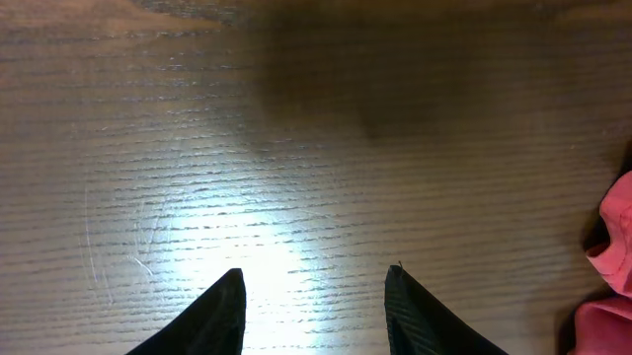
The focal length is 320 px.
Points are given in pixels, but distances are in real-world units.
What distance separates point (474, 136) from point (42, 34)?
177 mm

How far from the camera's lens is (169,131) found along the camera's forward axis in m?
0.130

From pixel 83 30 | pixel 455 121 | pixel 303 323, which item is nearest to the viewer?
pixel 83 30

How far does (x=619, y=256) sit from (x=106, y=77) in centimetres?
24.3

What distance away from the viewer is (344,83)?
5.18 inches

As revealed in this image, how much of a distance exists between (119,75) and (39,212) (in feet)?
0.225

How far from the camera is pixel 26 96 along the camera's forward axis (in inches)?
4.77

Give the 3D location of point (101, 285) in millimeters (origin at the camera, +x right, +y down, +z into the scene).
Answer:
(-97, 50, 145)

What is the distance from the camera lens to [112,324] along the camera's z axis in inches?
5.94

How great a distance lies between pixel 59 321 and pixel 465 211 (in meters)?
0.198

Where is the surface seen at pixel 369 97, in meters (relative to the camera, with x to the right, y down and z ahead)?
(0.024, -0.033, 0.134)

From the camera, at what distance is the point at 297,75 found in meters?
0.129

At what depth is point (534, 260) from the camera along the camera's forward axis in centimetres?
16.4

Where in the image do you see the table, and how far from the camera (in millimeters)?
[297,119], 134 millimeters

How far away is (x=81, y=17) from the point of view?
0.380ft

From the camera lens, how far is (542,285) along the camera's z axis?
0.554ft

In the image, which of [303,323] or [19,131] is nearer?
[19,131]

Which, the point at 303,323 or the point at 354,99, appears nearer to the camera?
the point at 354,99
